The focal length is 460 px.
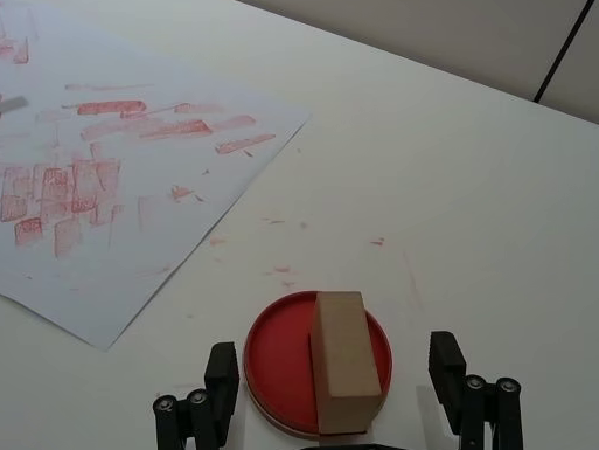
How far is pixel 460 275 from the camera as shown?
266mm

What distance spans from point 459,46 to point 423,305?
0.886ft

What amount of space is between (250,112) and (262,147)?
0.124 feet

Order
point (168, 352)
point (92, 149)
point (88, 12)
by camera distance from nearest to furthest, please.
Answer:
1. point (168, 352)
2. point (92, 149)
3. point (88, 12)

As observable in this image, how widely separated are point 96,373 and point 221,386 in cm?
8.4

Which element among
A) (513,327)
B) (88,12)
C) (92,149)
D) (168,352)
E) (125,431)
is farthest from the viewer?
(88,12)

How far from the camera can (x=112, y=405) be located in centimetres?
20.0

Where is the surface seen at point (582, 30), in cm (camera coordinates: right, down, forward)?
(23.2, -15.9, 36.3)

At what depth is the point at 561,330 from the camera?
0.249 meters

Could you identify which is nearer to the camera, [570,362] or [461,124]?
[570,362]

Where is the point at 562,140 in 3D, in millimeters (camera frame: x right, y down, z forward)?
(217, -70, 366)

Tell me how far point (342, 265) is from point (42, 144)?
0.201 meters

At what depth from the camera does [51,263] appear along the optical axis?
243 mm

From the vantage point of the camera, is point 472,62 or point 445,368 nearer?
point 445,368

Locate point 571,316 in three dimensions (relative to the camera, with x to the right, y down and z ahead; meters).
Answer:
(0.158, 0.053, 0.256)

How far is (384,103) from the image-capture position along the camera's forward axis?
368 millimetres

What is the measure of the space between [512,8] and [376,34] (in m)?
0.119

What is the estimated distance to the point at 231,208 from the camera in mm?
279

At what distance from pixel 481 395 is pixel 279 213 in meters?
0.165

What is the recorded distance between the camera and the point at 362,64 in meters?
0.402

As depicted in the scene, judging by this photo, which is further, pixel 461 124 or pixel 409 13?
pixel 409 13

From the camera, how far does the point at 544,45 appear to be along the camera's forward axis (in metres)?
0.381

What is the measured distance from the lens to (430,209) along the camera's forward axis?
0.978 ft
